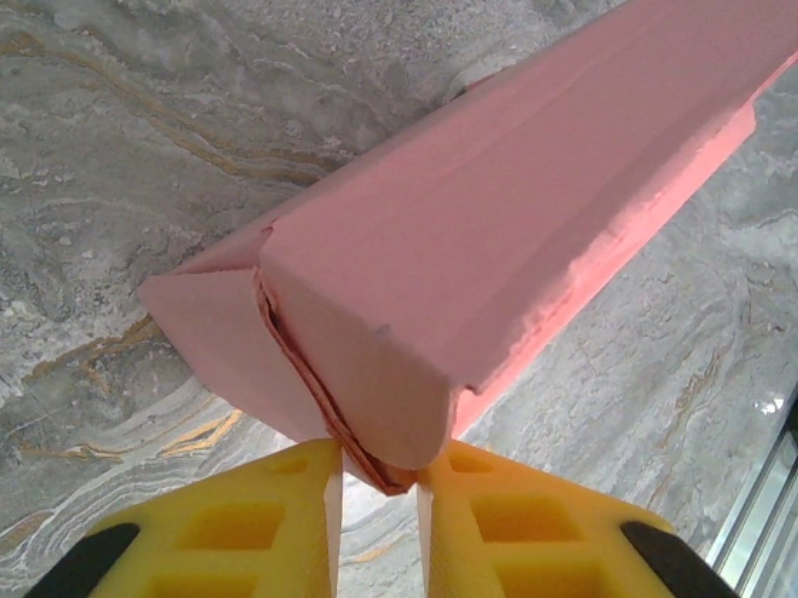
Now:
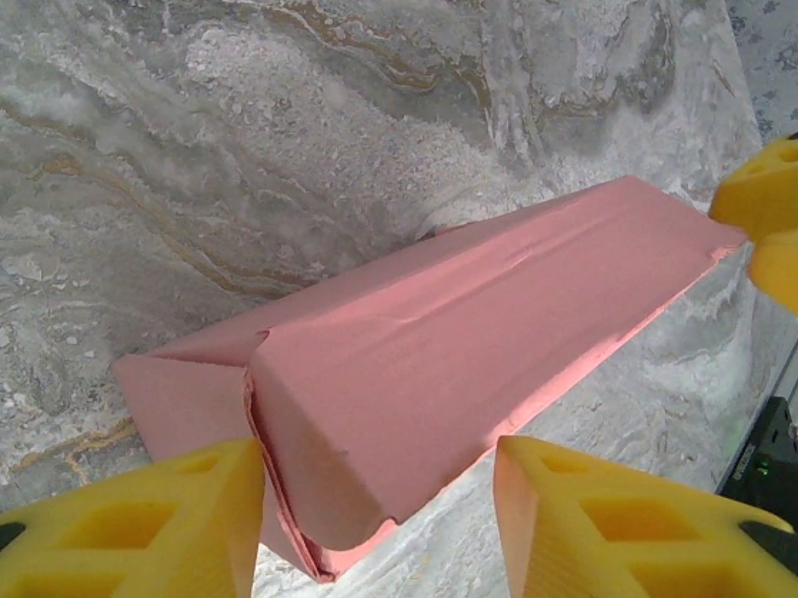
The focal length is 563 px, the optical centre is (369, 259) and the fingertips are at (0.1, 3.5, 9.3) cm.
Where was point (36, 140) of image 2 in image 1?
out of view
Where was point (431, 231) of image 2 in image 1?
[461, 91]
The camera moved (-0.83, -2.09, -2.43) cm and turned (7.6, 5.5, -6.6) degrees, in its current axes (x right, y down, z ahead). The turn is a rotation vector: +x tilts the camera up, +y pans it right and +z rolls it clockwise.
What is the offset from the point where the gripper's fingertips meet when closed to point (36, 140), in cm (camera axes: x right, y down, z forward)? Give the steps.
In image 1: out of view, so can't triangulate
Estimated depth ≈ 17.1 cm
Right of the camera ≈ -10.3 cm
Down from the camera ≈ -3.7 cm
From the fingertips = (right, down, depth) − fingertips = (-10.3, -3.7, 17.1) − (0.1, 3.5, 9.3) = (-10.4, -7.2, 7.8) cm
Is that point where the fingertips would close? no
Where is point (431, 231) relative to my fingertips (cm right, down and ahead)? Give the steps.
In image 1: (461, 91)
Lens distortion: small
Corrected for the turn = (461, 91) rotated by (-7.6, -5.5, 6.6) degrees = (418, 179)
Disparity in y = 179 − 231 = -52 px
Pixels from centre = 179 − 259 = -80 px
Depth = (focal length × move down − pixels from centre × move ahead) ÷ disparity = (563 × (-2.09) − (-80) × (-2.43)) ÷ (-52) = (-1176.67 − 194.4) ÷ (-52) = -1371.07 ÷ (-52) = 26.4 cm
Right of the camera = (x − centre x) × depth ÷ focal length = (431 − 369) × 26.4 ÷ 563 = 2.9 cm
Down from the camera = (y − centre y) × depth ÷ focal length = (231 − 259) × 26.4 ÷ 563 = -1.3 cm
From the fingertips = (right, down, depth) − fingertips = (2.9, -1.3, 26.4) − (0.1, 3.5, 9.3) = (2.8, -4.8, 17.1) cm
Is that point where the fingertips would close? no
